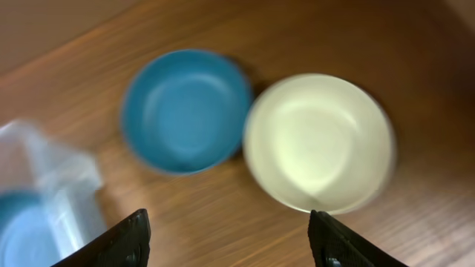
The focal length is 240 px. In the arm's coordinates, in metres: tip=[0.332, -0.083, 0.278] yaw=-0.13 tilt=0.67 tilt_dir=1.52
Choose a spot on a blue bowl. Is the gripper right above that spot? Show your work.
Blue bowl: at (187, 104)
Where the gripper would land: (247, 198)
Error right in the picture ~ -0.104 m
Error up in the picture ~ 0.158 m
Picture right, in the arm's axes = (cos(yaw), sin(yaw)) = (cos(-0.13), sin(-0.13)) = (0.992, -0.130)
Picture up, in the arm's axes = (-sin(yaw), cos(yaw)) = (0.130, 0.992)
Move = error right * picture right + error up * picture up = -0.104 * (0.992, -0.130) + 0.158 * (0.130, 0.992) = (-0.083, 0.170) m
New position = tip + move = (0.332, -0.083) + (-0.083, 0.170) = (0.249, 0.087) m
Length of the move = sqrt((-0.083)**2 + 0.170**2) = 0.189 m
Lined up (within 0.02 m)? 0.189 >= 0.02, so no
